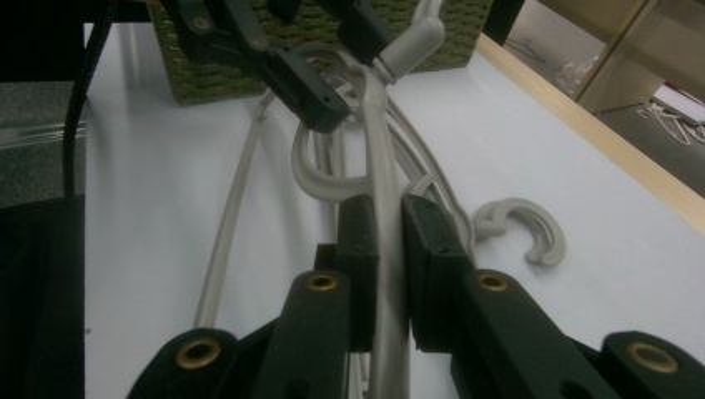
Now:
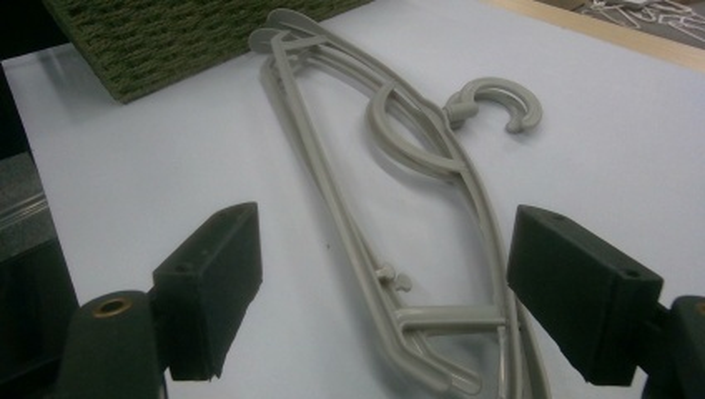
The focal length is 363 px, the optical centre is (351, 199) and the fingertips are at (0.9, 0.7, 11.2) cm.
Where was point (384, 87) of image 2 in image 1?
[427, 177]
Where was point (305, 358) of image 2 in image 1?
out of view
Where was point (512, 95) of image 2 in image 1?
[543, 224]
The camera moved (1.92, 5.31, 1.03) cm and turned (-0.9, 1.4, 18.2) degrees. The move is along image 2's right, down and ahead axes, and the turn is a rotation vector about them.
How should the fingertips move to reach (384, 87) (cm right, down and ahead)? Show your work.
Match in image 1: (427, 177)
Lens distortion: small
Without the rotation = (427, 177) rotated by (0.9, -1.4, -18.2) degrees = (407, 150)
Parallax in y = 150 − 87 = 63 px
Pixels from centre = 150 − 199 = -49 px
Depth = (focal length × move down − pixels from centre × move ahead) / parallax = (363 × 5.31 − (-49) × 1.03) / 63 = (1927.53 − (-50.47)) / 63 = 1978 / 63 = 31.4 cm
Right of the camera = (x − centre x) × depth / focal length = (384 − 351) × 31.4 / 363 = 2.9 cm
Down from the camera = (y − centre y) × depth / focal length = (87 − 199) × 31.4 / 363 = -9.7 cm
From the fingertips = (right, down, depth) − fingertips = (2.9, -9.7, 31.4) − (0.9, 0.7, 11.2) = (2.0, -10.4, 20.2) cm
Between the fingers? no
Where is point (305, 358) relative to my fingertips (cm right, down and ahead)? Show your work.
Match in image 1: out of view, so can't triangulate
Depth ≈ 18.4 cm
Right of the camera = (x − centre x) × depth / focal length = (305 − 351) × 18.4 / 363 = -2.3 cm
Down from the camera = (y − centre y) × depth / focal length = (358 − 199) × 18.4 / 363 = 8.1 cm
From the fingertips = (right, down, depth) − fingertips = (-2.3, 8.1, 18.4) − (0.9, 0.7, 11.2) = (-3.2, 7.4, 7.2) cm
Between the fingers? no
